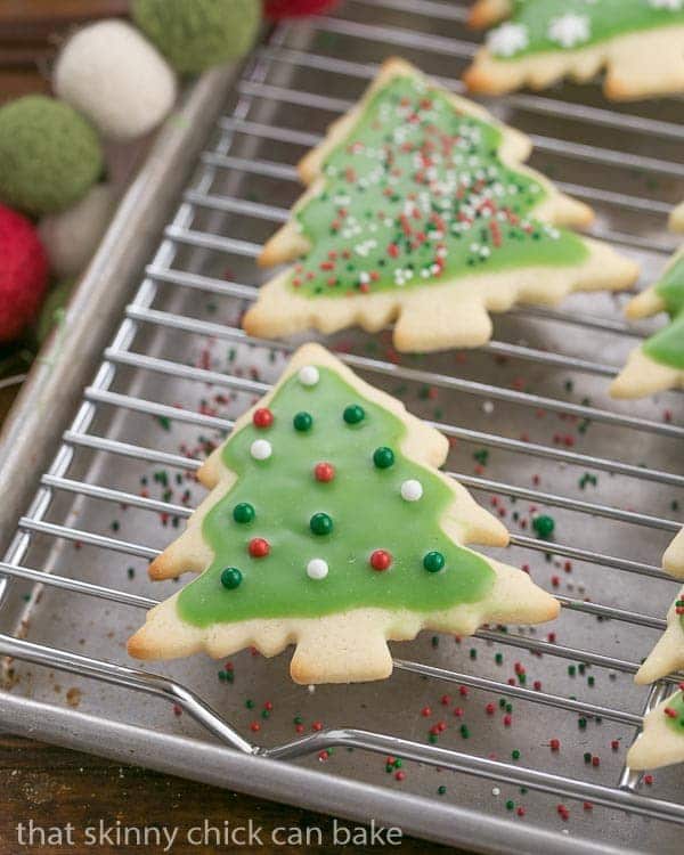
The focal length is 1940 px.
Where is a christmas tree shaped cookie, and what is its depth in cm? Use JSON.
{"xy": [331, 536], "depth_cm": 35.6}
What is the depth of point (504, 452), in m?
0.395
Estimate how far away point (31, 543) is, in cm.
38.2
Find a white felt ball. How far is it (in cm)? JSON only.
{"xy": [115, 79], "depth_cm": 41.2}
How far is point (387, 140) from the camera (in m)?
0.419
